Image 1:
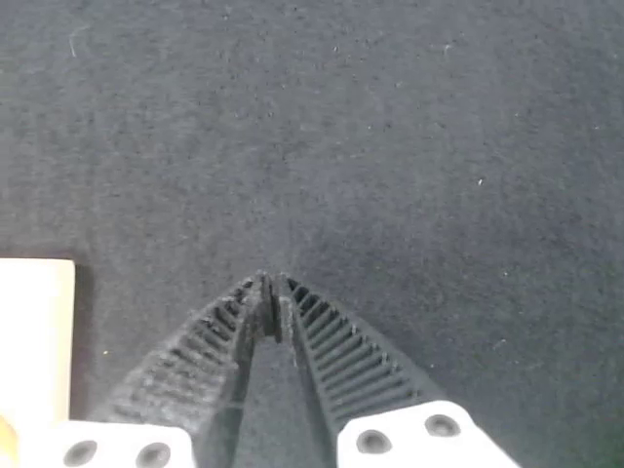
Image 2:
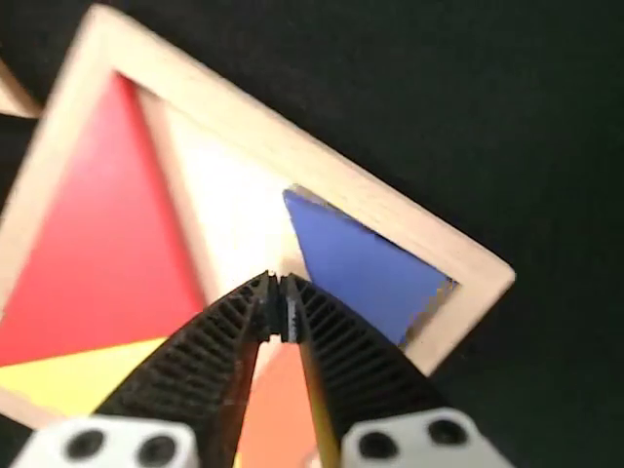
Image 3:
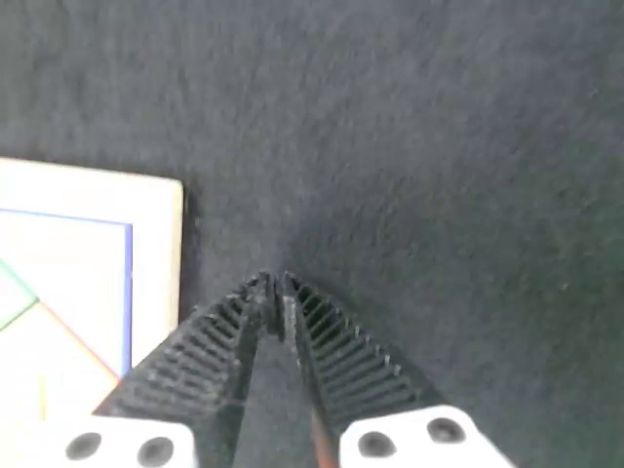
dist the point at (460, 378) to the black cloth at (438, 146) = 7.0 centimetres
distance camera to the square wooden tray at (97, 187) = 11.7 centimetres
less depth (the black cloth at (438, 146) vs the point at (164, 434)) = The point at (164, 434)
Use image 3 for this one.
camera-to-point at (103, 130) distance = 11.8 centimetres
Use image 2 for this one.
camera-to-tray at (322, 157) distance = 11.4 centimetres
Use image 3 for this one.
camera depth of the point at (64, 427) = 7.5 centimetres
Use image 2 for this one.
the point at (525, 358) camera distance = 13.7 centimetres
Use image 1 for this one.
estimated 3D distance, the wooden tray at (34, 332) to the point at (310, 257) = 8.8 centimetres
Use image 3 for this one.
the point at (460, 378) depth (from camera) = 13.3 centimetres
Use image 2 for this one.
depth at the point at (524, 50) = 10.8 centimetres
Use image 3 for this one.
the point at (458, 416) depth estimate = 7.8 centimetres
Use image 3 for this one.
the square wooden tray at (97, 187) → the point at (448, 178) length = 9.3 centimetres
